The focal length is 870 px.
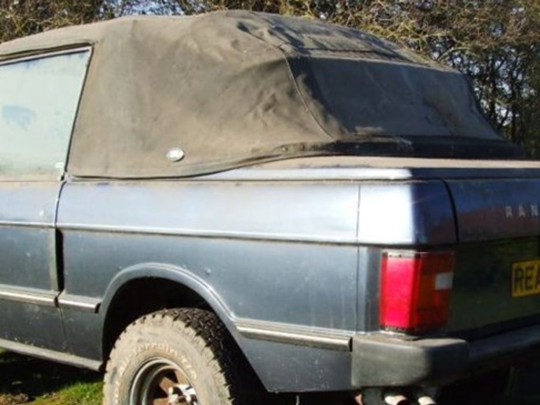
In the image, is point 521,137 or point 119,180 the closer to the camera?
point 119,180

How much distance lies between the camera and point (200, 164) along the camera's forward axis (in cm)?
386

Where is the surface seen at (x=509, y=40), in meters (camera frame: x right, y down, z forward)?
(3.62, -2.46, 13.28)

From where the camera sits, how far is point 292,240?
3.32 metres

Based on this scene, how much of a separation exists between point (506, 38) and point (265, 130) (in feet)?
33.5

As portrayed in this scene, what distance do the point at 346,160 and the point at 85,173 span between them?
4.81 ft

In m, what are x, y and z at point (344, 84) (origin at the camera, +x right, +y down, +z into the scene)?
(0.37, -0.59, 4.35)

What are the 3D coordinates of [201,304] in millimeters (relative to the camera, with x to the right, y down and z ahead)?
(-315, 471, 4023)

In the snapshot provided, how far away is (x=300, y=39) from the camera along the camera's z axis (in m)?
4.55

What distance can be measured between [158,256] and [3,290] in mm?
1259

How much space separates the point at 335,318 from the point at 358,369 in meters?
0.20

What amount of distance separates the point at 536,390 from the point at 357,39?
208cm

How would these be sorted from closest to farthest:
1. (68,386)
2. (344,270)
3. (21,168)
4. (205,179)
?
(344,270) → (205,179) → (21,168) → (68,386)

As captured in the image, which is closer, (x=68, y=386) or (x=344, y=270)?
(x=344, y=270)

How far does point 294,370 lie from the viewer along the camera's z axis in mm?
3400

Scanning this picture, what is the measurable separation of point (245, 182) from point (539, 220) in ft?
3.93

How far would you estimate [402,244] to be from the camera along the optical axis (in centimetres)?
304

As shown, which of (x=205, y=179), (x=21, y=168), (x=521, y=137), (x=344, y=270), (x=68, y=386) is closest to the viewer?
(x=344, y=270)

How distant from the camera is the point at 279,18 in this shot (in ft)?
15.8

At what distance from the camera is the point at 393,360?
306 centimetres

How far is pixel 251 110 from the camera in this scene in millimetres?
4045

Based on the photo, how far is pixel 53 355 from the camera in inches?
179
